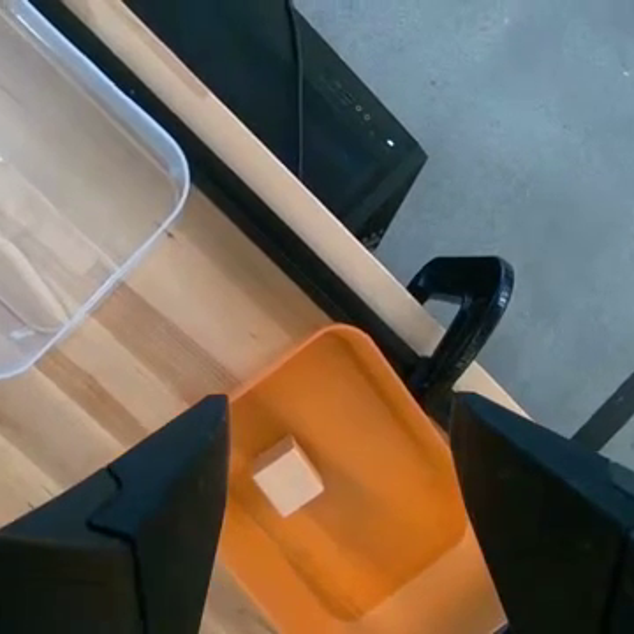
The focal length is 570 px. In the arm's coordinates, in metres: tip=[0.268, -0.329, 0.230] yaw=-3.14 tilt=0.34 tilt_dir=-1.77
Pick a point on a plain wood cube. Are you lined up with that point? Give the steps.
Plain wood cube: pixel (286, 476)
Spot straight below the gripper: (280, 336)
Gap right in the image ≈ 0.003 m
Gap up in the image ≈ -0.082 m
Image right, in the arm's axes = (cos(yaw), sin(yaw)) = (cos(-3.14), sin(-3.14)) = (-1.000, -0.002)
Image up, in the arm's axes = (-sin(yaw), cos(yaw)) = (0.002, -1.000)
Move = gap right · image right + gap up · image up = 0.003 · (-1.000, -0.002) + (-0.082) · (0.002, -1.000) = (-0.003, 0.082) m
Target = tip + move = (0.268, -0.329) + (-0.003, 0.082) = (0.265, -0.247) m
Distance to move = √((-0.003)² + 0.082²) = 0.082 m
Lined up (within 0.02 m)? 0.082 ≥ 0.02, so no
